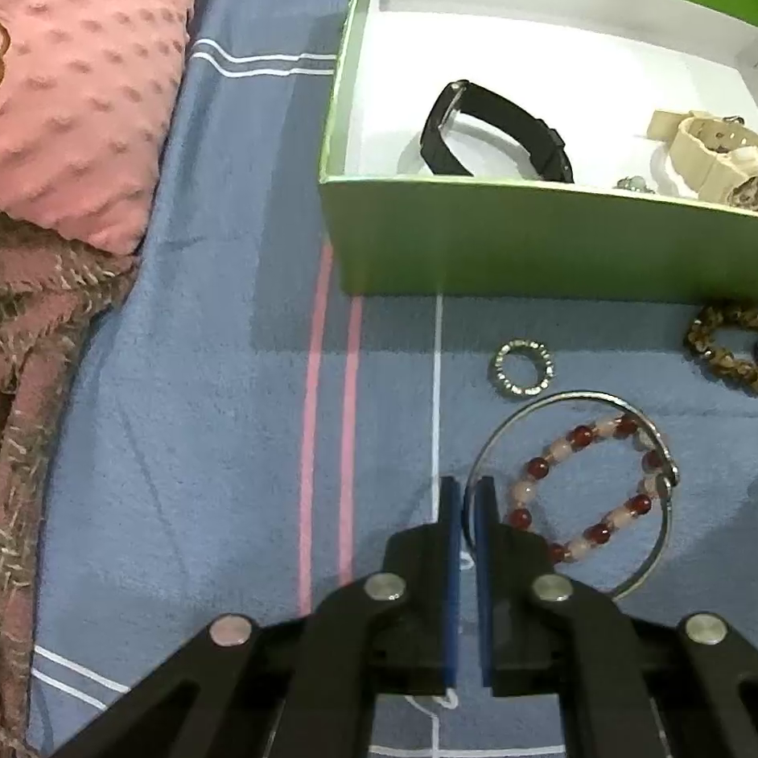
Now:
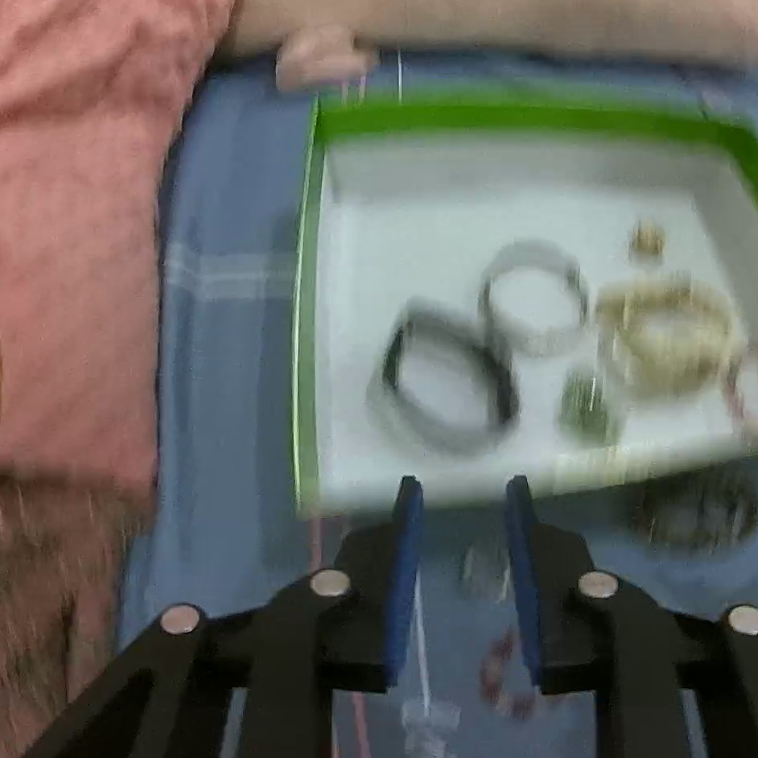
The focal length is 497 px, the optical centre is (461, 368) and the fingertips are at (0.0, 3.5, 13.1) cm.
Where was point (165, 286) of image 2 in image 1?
[190, 62]
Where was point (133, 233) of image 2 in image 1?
[167, 7]
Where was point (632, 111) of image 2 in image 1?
out of view
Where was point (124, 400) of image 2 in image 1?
[129, 135]
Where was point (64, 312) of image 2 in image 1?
[84, 40]
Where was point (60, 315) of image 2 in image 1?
[79, 42]
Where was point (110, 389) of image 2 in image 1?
[117, 120]
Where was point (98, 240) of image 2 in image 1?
out of view
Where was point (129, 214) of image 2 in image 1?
out of view
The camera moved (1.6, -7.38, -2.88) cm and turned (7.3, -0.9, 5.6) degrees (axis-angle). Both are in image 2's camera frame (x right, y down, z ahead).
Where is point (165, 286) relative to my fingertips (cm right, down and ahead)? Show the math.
Same point in image 1: (190, 62)
Lens distortion: too large to triangulate
Depth ≈ 24.7 cm
Right of the camera ≈ -17.1 cm
Down from the camera ≈ -4.8 cm
From the fingertips = (right, down, depth) - fingertips = (-17.1, -4.8, 24.7) - (0.0, 3.5, 13.1) = (-17.1, -8.3, 11.6) cm
Between the fingers? no
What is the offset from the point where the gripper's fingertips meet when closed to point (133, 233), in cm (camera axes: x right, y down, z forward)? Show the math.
Same point in image 1: (167, 7)
Lens distortion: too large to triangulate
Depth ≈ 22.3 cm
Right of the camera ≈ -18.1 cm
Down from the camera ≈ -7.4 cm
From the fingertips = (right, down, depth) - fingertips = (-18.1, -7.4, 22.3) - (0.0, 3.5, 13.1) = (-18.1, -10.9, 9.2) cm
Between the fingers? no
